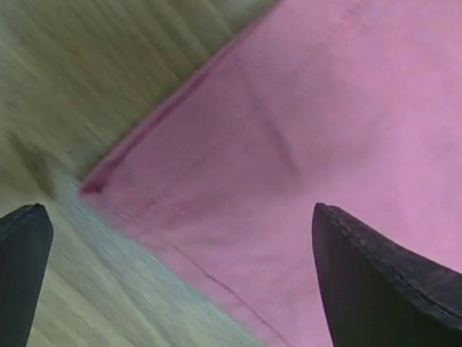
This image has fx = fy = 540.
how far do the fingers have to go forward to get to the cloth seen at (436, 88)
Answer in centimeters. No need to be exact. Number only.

3

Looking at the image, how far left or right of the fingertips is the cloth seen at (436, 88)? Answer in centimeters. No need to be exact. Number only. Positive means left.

-7

